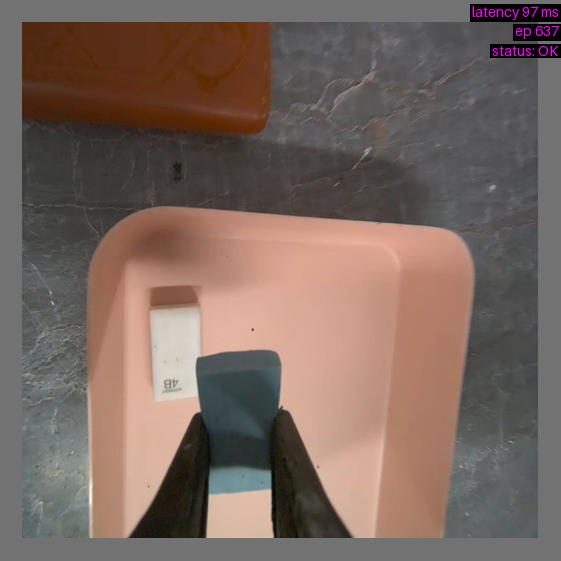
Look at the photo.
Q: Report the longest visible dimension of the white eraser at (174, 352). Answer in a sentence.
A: The span of the white eraser at (174, 352) along its longest direction is 4.4 cm.
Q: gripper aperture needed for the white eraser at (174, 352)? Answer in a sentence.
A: To grasp the white eraser at (174, 352), the gripper must open about 2.3 cm.
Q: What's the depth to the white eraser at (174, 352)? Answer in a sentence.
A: Relative to the camera, the white eraser at (174, 352) sits at a depth of 13.9 cm.
